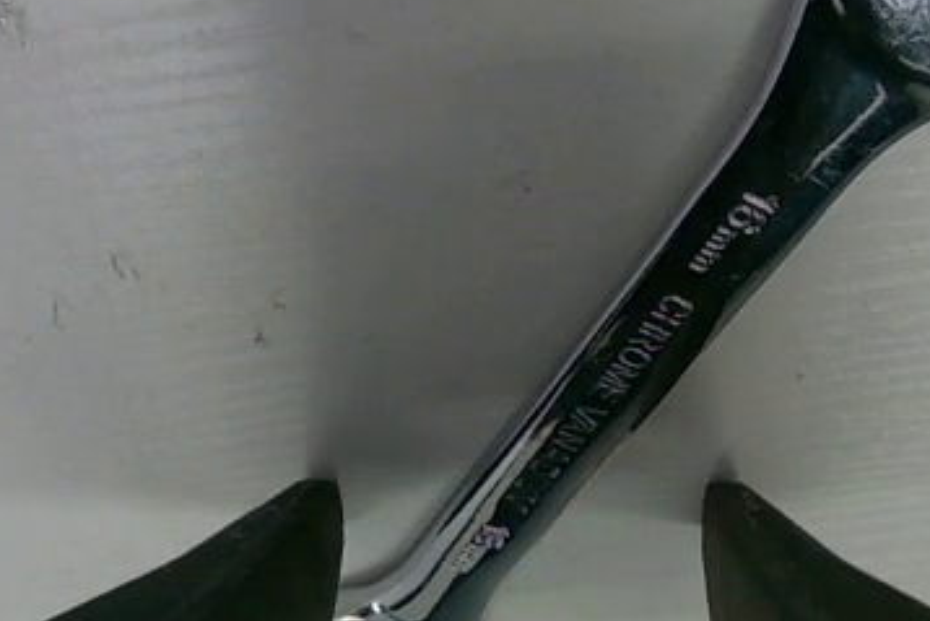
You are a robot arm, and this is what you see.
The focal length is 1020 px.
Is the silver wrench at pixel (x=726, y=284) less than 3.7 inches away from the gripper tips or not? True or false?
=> True
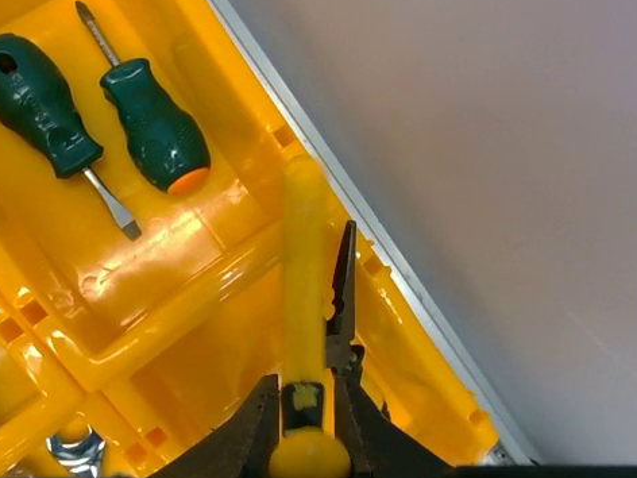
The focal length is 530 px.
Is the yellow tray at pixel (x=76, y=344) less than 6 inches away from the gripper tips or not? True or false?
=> True
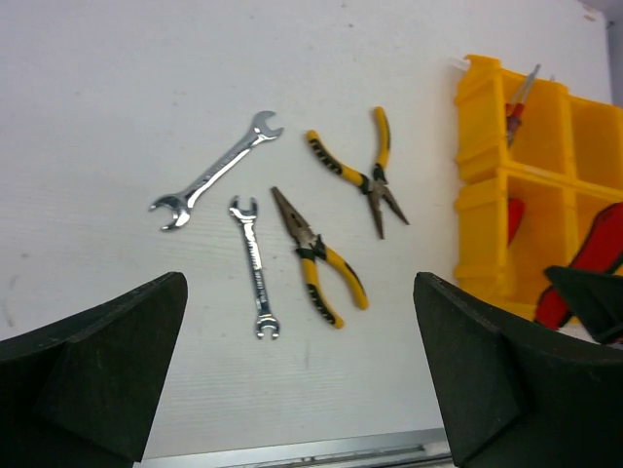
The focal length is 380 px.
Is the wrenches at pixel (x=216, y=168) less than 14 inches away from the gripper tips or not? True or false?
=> True
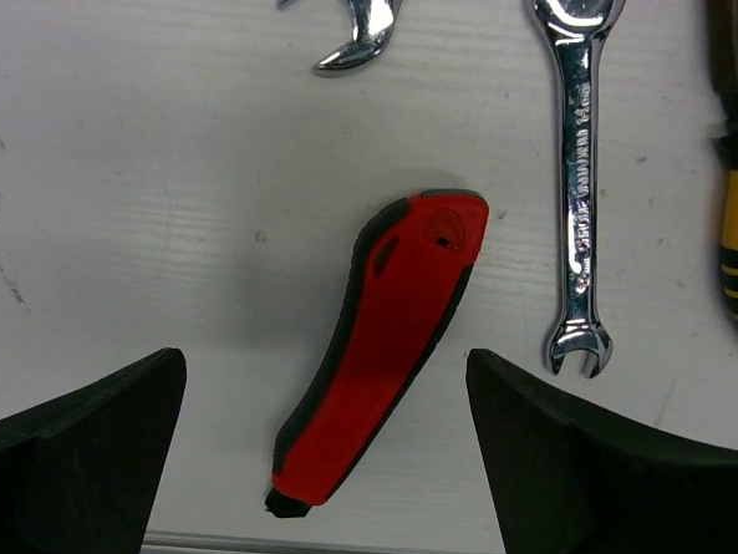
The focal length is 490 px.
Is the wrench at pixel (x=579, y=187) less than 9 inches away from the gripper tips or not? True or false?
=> True
